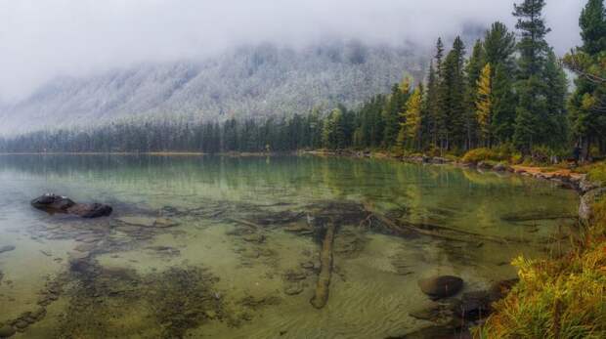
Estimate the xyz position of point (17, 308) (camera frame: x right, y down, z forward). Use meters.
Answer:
(-6.69, 3.25, 8.45)

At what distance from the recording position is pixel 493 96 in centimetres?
5144

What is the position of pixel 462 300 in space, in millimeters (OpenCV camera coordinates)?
(3639, 2982, 8227)

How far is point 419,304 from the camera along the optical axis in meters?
8.23

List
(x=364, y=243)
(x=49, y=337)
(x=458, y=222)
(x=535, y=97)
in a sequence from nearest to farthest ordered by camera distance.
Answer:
(x=49, y=337) → (x=364, y=243) → (x=458, y=222) → (x=535, y=97)

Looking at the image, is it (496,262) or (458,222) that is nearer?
(496,262)

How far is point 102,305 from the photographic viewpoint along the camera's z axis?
8.45m

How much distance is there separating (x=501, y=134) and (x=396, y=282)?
4838 cm

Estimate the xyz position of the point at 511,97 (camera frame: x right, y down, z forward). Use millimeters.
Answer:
(28192, -9772, 48812)

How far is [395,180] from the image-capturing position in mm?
34531

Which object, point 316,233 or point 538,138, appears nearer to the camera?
point 316,233

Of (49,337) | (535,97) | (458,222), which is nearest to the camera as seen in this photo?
(49,337)

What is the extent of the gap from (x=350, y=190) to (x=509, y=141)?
35.1 m

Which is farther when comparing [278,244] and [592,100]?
[278,244]

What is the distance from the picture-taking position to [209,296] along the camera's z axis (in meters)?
8.91

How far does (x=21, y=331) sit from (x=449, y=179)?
34.1 metres

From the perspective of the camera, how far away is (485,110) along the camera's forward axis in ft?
173

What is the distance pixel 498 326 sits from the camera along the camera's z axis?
508cm

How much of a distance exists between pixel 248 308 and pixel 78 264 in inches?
257

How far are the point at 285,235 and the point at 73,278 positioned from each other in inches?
282

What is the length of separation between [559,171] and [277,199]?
28469 mm

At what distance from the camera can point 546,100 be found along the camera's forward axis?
146ft

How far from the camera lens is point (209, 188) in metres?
31.1
